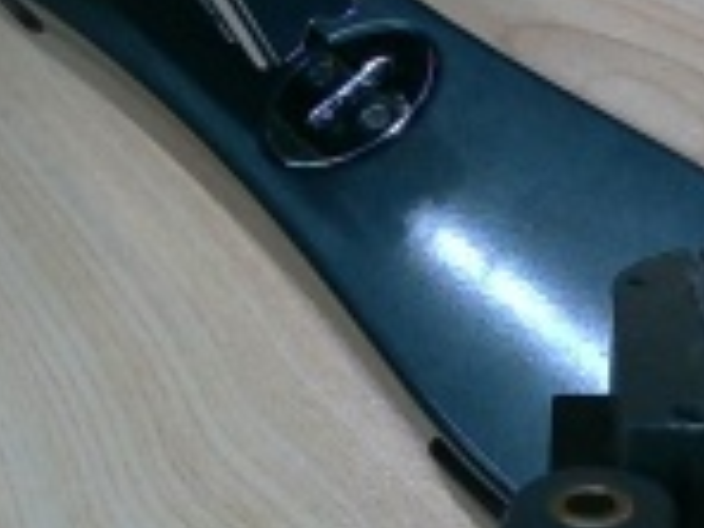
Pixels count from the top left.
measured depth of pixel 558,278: 4.6 inches
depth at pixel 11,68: 8.5 inches
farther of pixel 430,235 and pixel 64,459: Pixel 64,459
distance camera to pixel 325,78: 6.0 inches
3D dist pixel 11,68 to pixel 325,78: 3.4 inches
